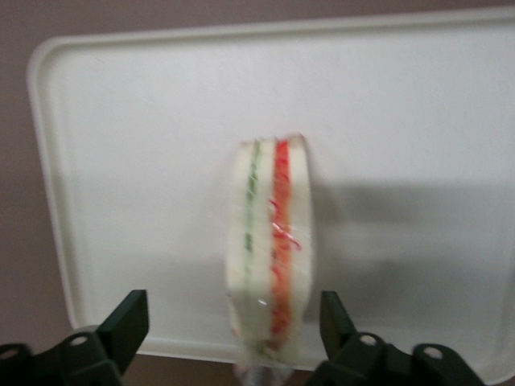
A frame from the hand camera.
In which lateral direction, left or right, does the sandwich at <272, 257> sit relative to the gripper?
Answer:
Right.
how far forward along the tool axis is the sandwich at <272, 257> relative to the finger tips
Answer:
About 0.014 metres.
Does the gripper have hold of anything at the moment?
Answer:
No, it doesn't appear to be holding anything.
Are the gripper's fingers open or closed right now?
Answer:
The gripper is open, with a wide gap between its two fingers.
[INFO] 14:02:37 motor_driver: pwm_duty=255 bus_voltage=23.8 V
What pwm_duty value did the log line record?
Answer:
The log line recorded a pwm_duty of 255.
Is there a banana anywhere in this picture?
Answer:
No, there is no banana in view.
Which way should the end effector shift to line up with the tray at <402, 121>, left or right?
Answer:
Right.
